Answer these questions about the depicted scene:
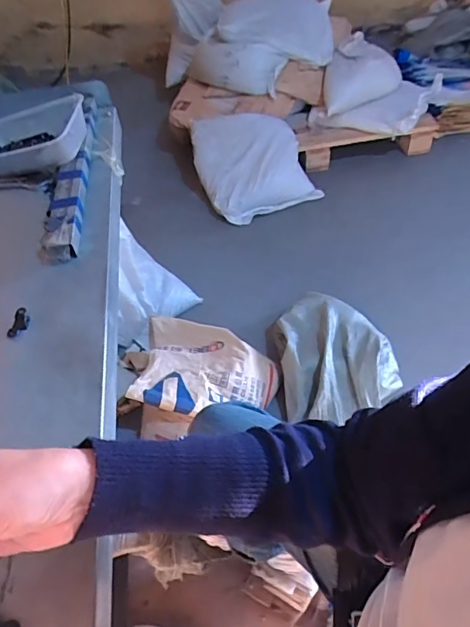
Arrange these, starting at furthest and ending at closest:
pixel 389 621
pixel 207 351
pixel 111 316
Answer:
pixel 207 351 → pixel 111 316 → pixel 389 621

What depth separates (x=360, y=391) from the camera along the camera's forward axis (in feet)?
4.129

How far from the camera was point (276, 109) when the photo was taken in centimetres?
200.0

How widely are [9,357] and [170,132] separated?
178.8 cm

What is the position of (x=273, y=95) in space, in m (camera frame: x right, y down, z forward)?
(0.161, -0.903, 1.974)

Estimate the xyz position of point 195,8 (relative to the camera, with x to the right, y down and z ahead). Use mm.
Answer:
(-164, -1269, 1981)

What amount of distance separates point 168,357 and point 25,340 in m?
0.873

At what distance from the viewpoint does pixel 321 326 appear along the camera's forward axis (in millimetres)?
1399

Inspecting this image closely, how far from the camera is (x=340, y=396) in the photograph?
3.998 ft

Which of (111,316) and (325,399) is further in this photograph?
(325,399)

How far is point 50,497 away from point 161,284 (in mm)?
1280

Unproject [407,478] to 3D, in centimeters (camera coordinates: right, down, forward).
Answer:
(10.6, 10.2, 29.1)

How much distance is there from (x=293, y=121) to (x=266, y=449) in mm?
1918

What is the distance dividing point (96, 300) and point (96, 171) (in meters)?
0.220

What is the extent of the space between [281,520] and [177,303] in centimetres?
124.2

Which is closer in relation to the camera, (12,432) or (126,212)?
(12,432)

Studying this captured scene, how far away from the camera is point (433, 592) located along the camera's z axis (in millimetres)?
228

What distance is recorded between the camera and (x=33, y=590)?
0.305 meters

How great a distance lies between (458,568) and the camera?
221mm

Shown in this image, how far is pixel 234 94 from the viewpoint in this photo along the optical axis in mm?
1930

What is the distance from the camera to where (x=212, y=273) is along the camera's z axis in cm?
186.4

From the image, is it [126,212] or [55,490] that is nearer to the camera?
[55,490]

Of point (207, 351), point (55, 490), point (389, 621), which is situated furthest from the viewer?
point (207, 351)
